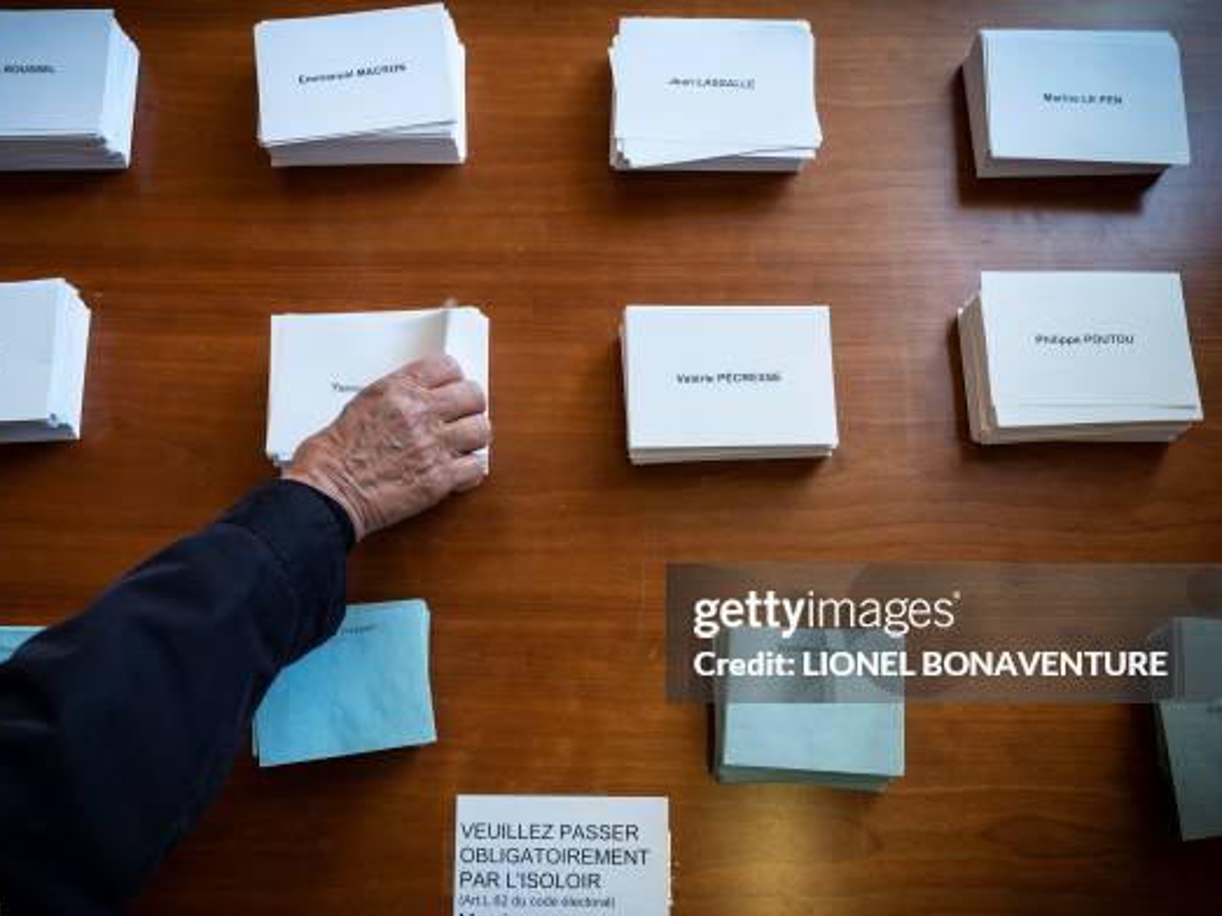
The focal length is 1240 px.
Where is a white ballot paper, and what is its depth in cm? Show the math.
Position in the image: (1078, 358)
Endpoints: (961, 351), (1192, 363)
Size in pixels = √((1192 − 961)² + (363 − 351)²) = 231 px
Real size ≈ 15.6 cm
Depth = focal length × real size ÷ size in pixels = 1240 × 15.6 ÷ 231 = 83.7 cm
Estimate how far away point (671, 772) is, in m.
0.81
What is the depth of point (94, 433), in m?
0.86
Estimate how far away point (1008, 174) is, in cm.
89.8
